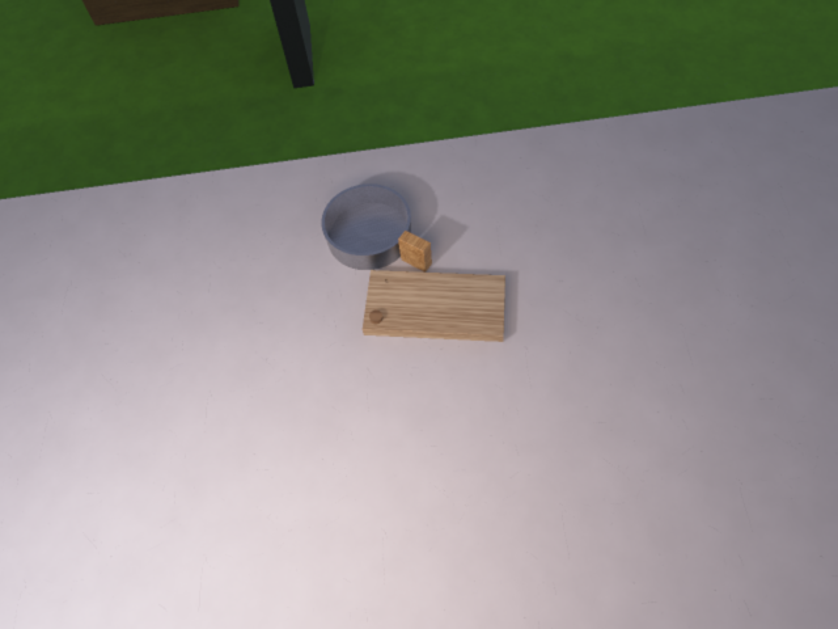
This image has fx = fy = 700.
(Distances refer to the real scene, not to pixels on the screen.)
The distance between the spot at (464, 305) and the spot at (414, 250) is 111 mm.
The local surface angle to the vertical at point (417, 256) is 1°.
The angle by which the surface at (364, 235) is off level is 0°.
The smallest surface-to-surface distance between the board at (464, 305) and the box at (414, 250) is 11 mm.
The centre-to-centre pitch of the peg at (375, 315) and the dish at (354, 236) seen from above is 164 mm.
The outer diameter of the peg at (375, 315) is 19 mm.
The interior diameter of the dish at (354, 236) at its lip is 128 mm.
